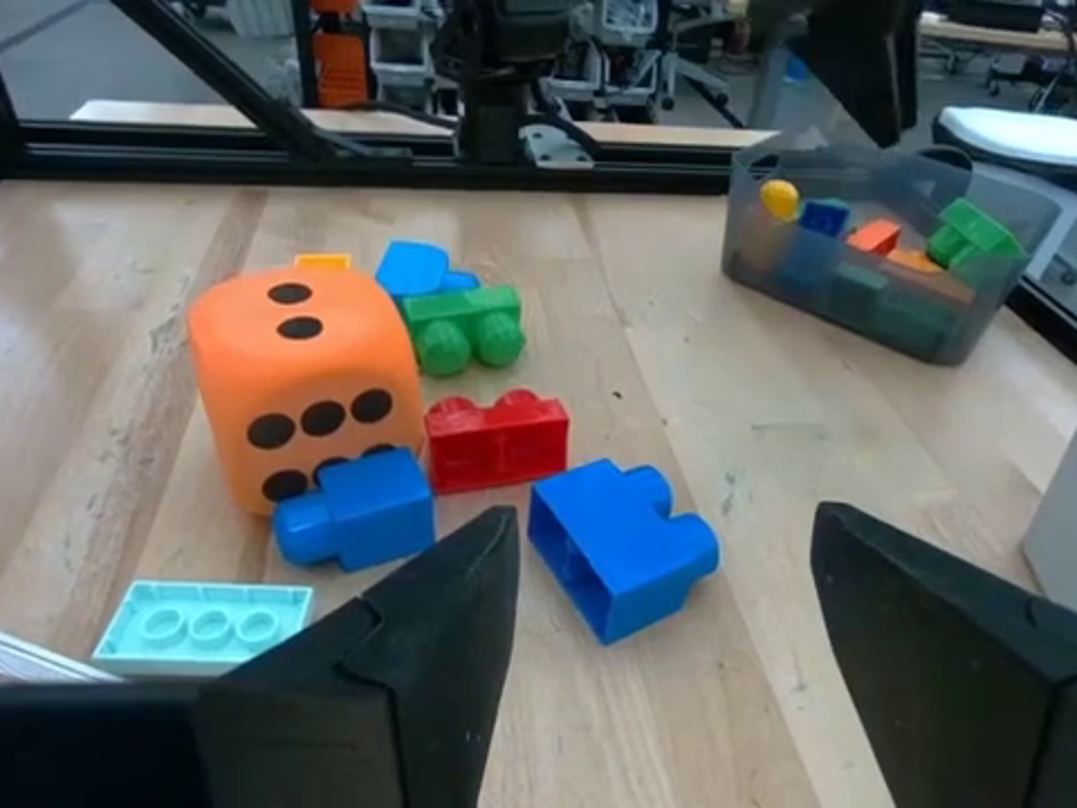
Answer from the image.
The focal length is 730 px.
1. If the blue block at pixel column 627, row 557 slid steadily rightward across the picture while the green block at pixel column 463, row 324 stayed put, would their side-to-side gap shrink at first?
No
2. Picture a shutter sliding down over the image from the top. Which gets covered first: the green block at pixel column 463, row 324 or the blue block at pixel column 627, row 557?
The green block
3. Loading items starting from the right side of the image, is the blue block at pixel column 627, row 557 loaded before or after the green block at pixel column 463, row 324?
Before
